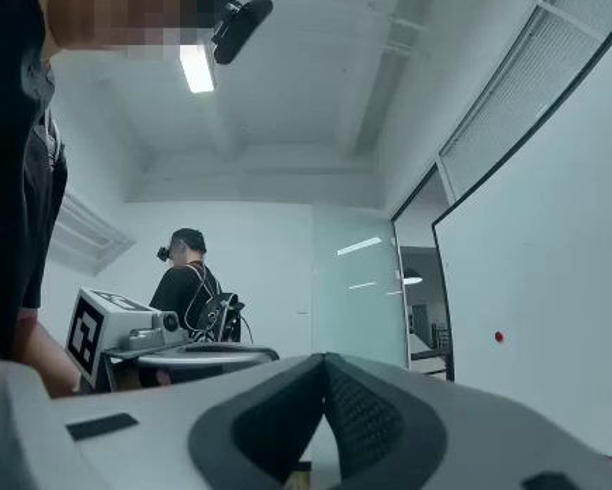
- The point at [287, 328] or the point at [125, 237]: which one is farther away from the camera?
(1) the point at [287, 328]
(2) the point at [125, 237]
- (2)
- The point at [300, 351] — depth?
(1) 0.86m
(2) 0.42m
(3) 3.54m
(4) 1.74m
- (4)
- Say the depth of the point at [325, 320].
(1) 1.64m
(2) 0.87m
- (1)
- What distance is there between the point at [139, 142] and the point at [258, 149]?
(1) 0.77m
(2) 0.35m
(3) 0.16m
(4) 1.67m
- (4)
